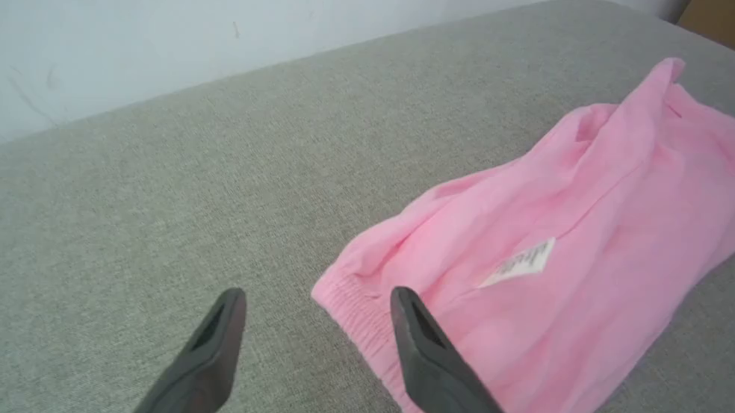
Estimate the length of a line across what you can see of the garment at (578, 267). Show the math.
True size ≈ 12.7 cm
Endpoints: (511, 162), (637, 360)
Size in pixels = √((637 − 511)² + (360 − 162)²) = 235 px
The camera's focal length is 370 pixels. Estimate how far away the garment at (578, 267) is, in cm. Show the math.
Distance from the camera = focal length × true size / size in pixels = 370 × 12.7 / 235 = 20.0 cm
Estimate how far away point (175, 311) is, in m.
0.197
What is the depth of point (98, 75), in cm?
42.8
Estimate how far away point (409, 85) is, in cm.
33.4
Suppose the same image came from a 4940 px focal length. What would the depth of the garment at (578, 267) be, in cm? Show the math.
Distance from the camera = focal length × true size / size in pixels = 4940 × 12.7 / 235 = 267.0 cm
